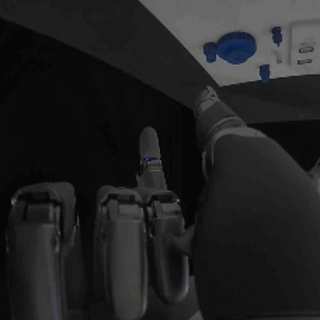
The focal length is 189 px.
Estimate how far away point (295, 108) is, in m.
0.571
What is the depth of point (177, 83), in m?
0.412
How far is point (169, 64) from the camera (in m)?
0.326
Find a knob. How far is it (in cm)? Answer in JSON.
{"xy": [232, 48], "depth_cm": 24.7}
